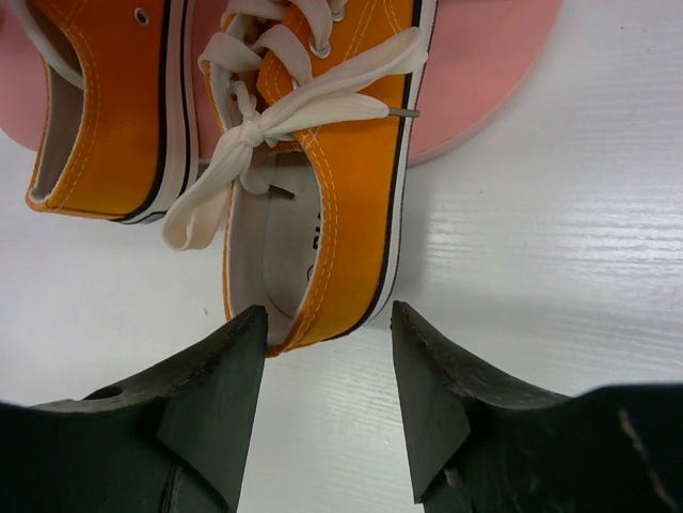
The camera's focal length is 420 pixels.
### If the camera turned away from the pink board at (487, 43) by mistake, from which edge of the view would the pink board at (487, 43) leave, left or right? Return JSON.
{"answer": "right"}

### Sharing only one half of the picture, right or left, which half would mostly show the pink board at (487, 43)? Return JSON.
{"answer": "right"}

